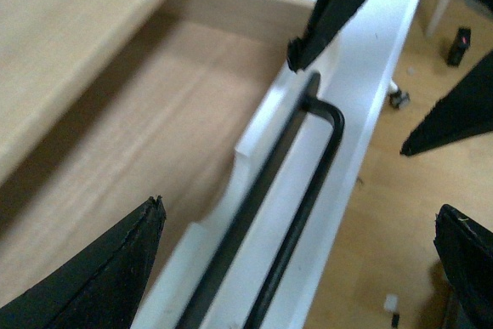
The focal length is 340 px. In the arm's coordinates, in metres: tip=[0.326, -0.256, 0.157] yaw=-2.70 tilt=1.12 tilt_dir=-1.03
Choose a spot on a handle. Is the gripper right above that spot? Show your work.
Handle: at (313, 105)
Going straight down, the gripper lands at: (314, 279)
Offset right in the image ≈ 0.009 m
Offset up in the image ≈ 0.093 m
Image right, in the arm's axes = (cos(yaw), sin(yaw)) = (cos(-2.70), sin(-2.70)) = (-0.904, -0.427)
Image up, in the arm's axes = (-sin(yaw), cos(yaw)) = (0.427, -0.904)
Move = offset right · image right + offset up · image up = 0.009 · (-0.904, -0.427) + 0.093 · (0.427, -0.904) = (0.032, -0.088) m
Target = tip + move = (0.326, -0.256) + (0.032, -0.088) = (0.358, -0.344) m
Distance to move = √(0.032² + (-0.088)²) = 0.094 m
Lined up (within 0.02 m)? 0.094 ≥ 0.02, so no
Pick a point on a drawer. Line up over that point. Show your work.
Drawer: at (155, 129)
Going straight down, the gripper lands at: (314, 279)
Offset right in the image ≈ -0.121 m
Offset up in the image ≈ 0.115 m
Image right, in the arm's axes = (cos(yaw), sin(yaw)) = (cos(-2.70), sin(-2.70)) = (-0.904, -0.427)
Image up, in the arm's axes = (-sin(yaw), cos(yaw)) = (0.427, -0.904)
Move = offset right · image right + offset up · image up = -0.121 · (-0.904, -0.427) + 0.115 · (0.427, -0.904) = (0.158, -0.052) m
Target = tip + move = (0.326, -0.256) + (0.158, -0.052) = (0.484, -0.308) m
Distance to move = √(0.158² + (-0.052)²) = 0.166 m
Already lined up (within 0.02 m)? 0.166 ≥ 0.02, so no
